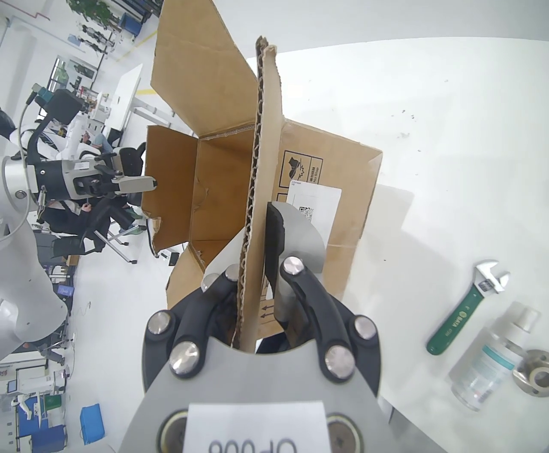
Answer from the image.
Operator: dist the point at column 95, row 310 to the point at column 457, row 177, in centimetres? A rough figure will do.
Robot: 432 cm
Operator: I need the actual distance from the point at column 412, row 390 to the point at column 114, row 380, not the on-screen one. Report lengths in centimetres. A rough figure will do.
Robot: 340 cm
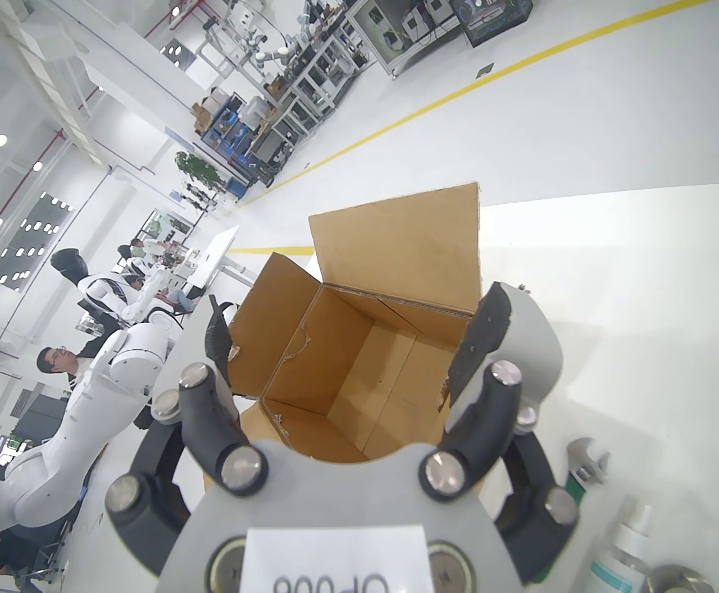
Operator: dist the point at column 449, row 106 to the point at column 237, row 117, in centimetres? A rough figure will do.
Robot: 444 cm
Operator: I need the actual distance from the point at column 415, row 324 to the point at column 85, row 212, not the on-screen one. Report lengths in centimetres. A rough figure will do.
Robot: 810 cm
